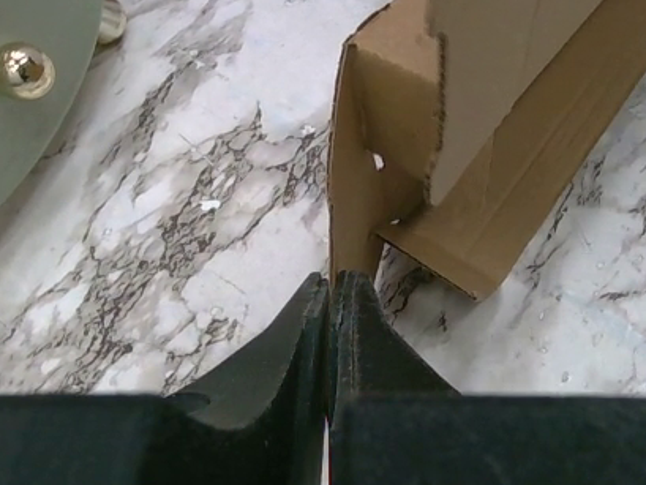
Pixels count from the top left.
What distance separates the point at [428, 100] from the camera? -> 15.9 cm
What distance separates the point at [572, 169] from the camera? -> 23.9 cm
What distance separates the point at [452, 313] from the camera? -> 23.1 cm
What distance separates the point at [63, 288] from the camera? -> 26.6 cm
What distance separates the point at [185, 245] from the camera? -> 26.5 cm
